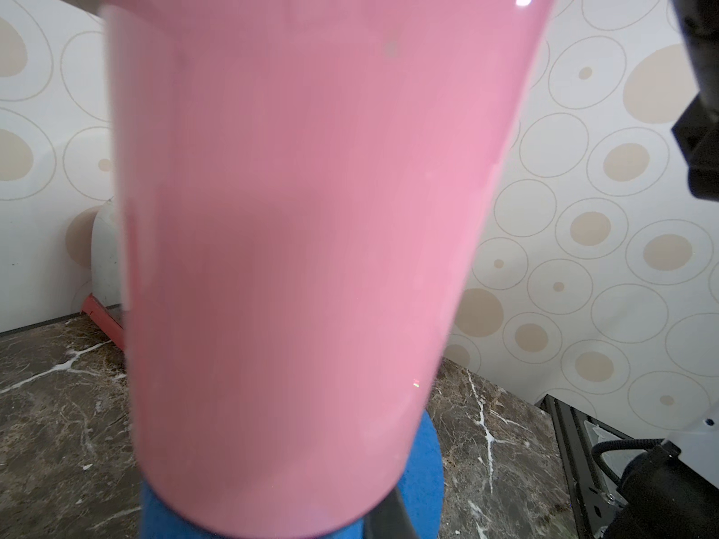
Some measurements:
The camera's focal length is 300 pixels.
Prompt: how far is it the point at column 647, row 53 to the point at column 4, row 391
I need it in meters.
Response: 0.978 meters

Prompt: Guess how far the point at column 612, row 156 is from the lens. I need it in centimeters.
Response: 55.7 centimeters

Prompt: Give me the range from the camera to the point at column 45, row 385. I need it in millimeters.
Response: 322 millimeters

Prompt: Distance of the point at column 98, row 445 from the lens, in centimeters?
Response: 28.8 centimeters

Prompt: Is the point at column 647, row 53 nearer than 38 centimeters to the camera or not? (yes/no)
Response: No

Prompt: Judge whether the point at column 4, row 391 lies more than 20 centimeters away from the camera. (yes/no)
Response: Yes

